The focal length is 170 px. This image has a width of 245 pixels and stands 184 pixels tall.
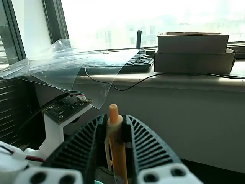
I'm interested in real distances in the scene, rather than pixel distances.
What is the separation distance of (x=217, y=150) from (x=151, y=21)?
1.629 feet

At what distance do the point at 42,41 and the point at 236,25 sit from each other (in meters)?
0.76

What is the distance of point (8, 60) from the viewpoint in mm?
696

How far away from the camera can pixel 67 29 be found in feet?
2.67

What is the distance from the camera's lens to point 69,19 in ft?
2.60

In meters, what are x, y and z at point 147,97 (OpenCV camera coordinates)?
(0.074, 0.024, 0.483)

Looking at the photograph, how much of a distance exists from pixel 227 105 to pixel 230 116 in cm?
2.8

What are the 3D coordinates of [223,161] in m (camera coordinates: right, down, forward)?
(0.277, 0.193, 0.468)

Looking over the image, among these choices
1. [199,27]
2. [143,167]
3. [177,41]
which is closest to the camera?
[143,167]

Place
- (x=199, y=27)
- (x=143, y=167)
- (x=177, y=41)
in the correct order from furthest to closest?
(x=199, y=27) > (x=177, y=41) > (x=143, y=167)

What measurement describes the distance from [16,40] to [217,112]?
74.3 centimetres

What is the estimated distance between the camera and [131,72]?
1.629ft

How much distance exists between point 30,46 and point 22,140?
392mm

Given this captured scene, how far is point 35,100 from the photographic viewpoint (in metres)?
0.74

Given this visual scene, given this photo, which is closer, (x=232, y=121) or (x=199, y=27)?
(x=232, y=121)

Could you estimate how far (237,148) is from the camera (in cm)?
44.3

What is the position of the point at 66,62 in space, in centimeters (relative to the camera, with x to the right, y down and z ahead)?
(-18.0, -8.7, 57.8)

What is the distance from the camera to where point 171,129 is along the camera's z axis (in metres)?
0.49

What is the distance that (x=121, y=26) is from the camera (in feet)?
2.38

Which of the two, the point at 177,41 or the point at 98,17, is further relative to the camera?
the point at 98,17

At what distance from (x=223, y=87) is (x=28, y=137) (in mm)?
734

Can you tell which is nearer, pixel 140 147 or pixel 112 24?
pixel 140 147

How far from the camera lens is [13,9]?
2.165ft
